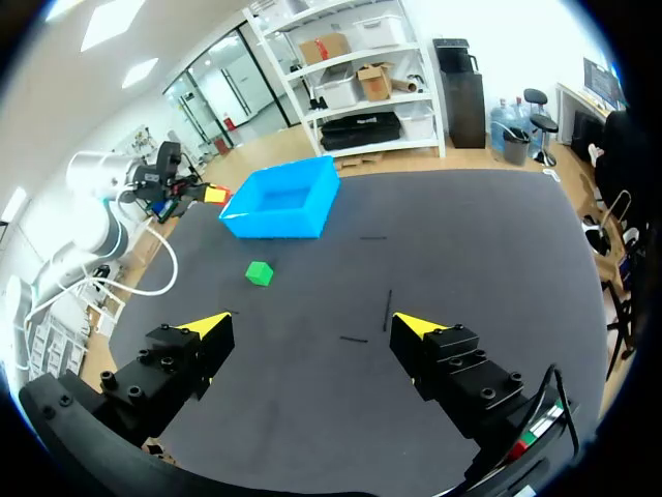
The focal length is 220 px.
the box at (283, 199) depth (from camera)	0.52 m.
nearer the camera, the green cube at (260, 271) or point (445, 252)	Point (445, 252).
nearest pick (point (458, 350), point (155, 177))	Point (458, 350).
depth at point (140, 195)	0.31 m.
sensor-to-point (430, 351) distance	0.07 m.
